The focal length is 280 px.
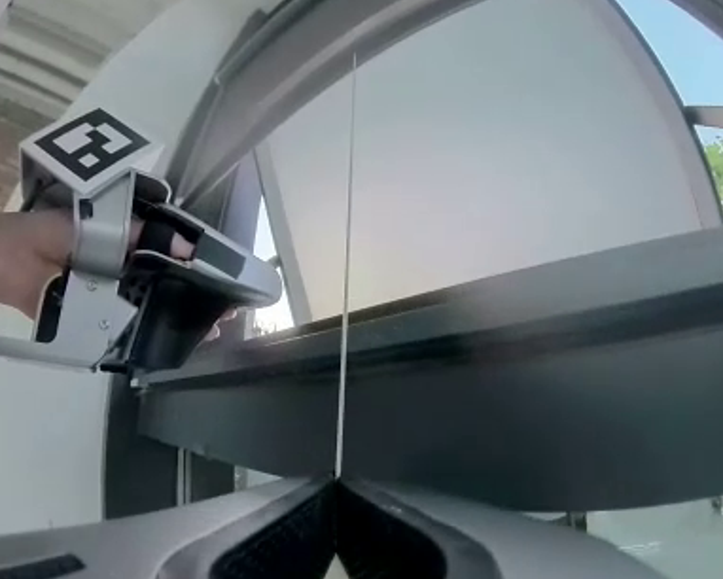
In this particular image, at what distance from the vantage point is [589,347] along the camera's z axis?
9.4cm

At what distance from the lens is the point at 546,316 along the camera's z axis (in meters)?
0.10

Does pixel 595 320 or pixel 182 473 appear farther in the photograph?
pixel 182 473

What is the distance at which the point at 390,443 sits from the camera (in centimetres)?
12.6

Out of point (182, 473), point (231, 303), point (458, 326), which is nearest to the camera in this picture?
point (458, 326)

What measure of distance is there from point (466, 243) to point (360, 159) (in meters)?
0.27

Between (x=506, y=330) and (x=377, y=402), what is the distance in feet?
0.23

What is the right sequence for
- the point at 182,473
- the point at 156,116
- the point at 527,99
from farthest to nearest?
1. the point at 156,116
2. the point at 527,99
3. the point at 182,473

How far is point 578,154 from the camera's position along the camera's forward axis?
1.255 ft

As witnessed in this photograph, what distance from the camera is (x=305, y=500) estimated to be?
73 mm

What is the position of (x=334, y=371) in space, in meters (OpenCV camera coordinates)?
(-0.016, 0.047, 0.159)

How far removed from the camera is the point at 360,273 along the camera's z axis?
1.890 feet

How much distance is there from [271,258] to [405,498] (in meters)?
0.61

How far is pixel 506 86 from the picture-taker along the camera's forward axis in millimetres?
429

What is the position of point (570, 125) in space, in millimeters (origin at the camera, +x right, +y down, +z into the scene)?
(332, -268, 384)

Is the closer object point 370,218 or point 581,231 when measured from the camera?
point 581,231

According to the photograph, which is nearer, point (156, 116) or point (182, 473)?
point (182, 473)

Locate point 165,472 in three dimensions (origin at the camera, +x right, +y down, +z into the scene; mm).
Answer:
(-307, 279, 332)

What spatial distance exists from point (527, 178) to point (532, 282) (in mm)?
416

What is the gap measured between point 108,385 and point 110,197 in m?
0.38

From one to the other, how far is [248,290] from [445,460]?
15.5cm

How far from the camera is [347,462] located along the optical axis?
135mm

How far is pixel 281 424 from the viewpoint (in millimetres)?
170
